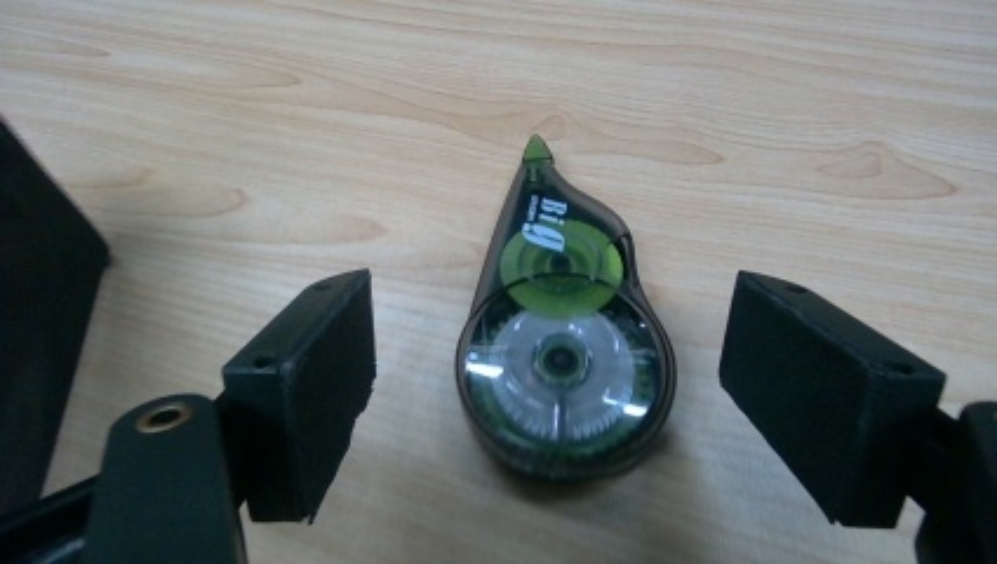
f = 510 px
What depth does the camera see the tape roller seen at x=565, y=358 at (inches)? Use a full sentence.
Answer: Measured from the camera, the tape roller seen at x=565, y=358 is 4.5 inches away.
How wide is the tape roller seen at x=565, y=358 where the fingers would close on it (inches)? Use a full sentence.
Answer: The real-world width of the tape roller seen at x=565, y=358 is close to 1.9 inches.
